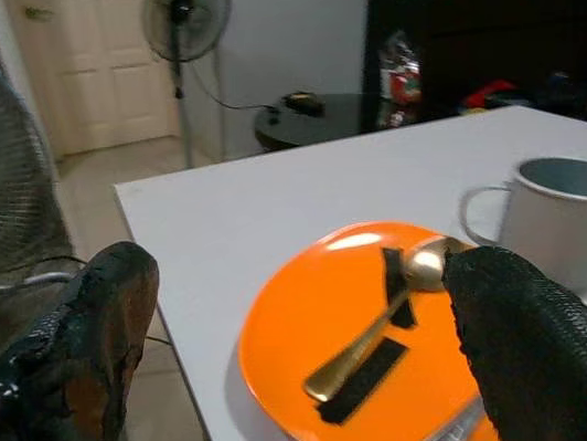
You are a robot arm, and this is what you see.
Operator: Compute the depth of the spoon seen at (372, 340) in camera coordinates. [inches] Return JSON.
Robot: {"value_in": 11.3}
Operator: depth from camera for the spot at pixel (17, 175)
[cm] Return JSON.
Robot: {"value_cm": 65.8}
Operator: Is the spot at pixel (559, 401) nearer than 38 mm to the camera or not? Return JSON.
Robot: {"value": false}
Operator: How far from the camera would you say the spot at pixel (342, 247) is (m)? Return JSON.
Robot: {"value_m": 0.369}
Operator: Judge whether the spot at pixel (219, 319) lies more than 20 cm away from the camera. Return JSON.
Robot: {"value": true}
